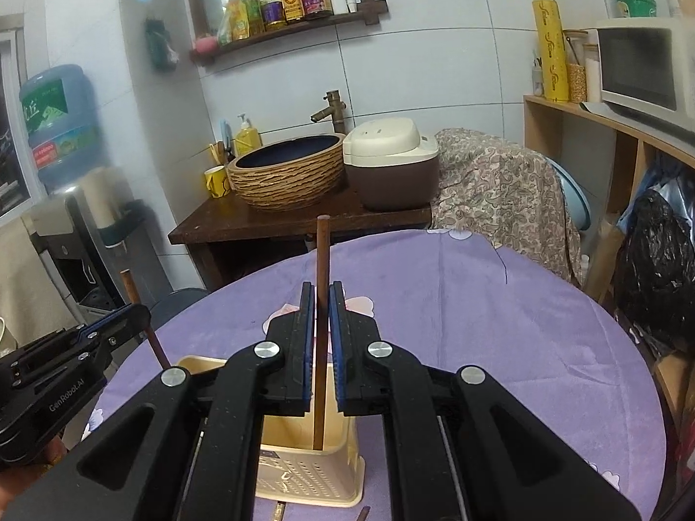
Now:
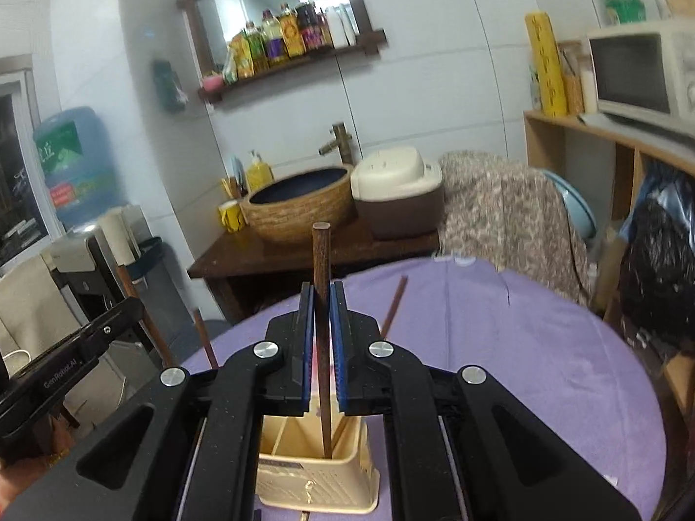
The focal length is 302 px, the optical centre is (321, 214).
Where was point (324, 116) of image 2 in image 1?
[319, 83]
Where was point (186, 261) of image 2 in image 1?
[167, 225]
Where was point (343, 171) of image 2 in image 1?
[335, 139]
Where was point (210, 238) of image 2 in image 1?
[194, 203]
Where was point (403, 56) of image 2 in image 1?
[404, 28]
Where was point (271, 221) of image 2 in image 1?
[257, 185]
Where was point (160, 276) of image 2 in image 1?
[139, 239]
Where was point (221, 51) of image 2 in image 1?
[216, 15]
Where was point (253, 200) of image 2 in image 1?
[239, 164]
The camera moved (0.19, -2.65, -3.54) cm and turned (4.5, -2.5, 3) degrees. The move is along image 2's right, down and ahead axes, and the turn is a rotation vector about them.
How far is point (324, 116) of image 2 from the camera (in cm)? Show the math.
In image 1: (319, 83)
Lens distortion: too large to triangulate
Depth ≈ 111.9 cm
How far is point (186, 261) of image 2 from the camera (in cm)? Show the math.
In image 1: (167, 225)
Lens distortion: too large to triangulate
Depth ≈ 100.3 cm
